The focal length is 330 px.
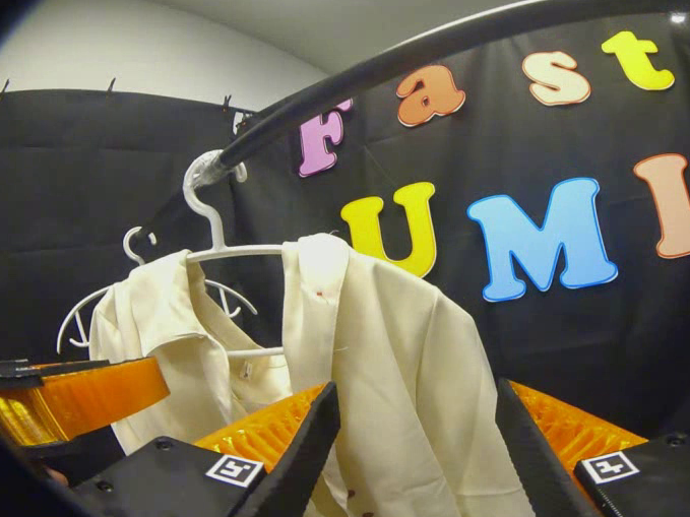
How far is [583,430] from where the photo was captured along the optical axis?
2.96 inches

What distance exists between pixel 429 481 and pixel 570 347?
64.0cm

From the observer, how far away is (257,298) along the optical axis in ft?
3.88

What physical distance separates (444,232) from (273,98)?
222.3cm

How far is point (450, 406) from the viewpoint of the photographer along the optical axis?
249 mm

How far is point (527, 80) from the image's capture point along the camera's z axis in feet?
2.28

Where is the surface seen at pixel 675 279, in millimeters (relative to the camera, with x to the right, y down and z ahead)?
(776, 69, 476)

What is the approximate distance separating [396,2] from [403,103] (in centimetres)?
187.3

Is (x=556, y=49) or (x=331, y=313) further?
(x=556, y=49)

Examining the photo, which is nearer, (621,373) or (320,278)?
(320,278)

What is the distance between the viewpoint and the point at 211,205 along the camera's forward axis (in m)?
1.22

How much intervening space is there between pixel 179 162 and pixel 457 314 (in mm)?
1265

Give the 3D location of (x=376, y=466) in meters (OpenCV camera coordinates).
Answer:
(0.015, 0.200, 0.223)

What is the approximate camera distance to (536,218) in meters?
0.70

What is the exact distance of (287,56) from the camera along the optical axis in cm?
245.3

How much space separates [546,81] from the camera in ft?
2.17

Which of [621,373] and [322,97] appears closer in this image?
[322,97]
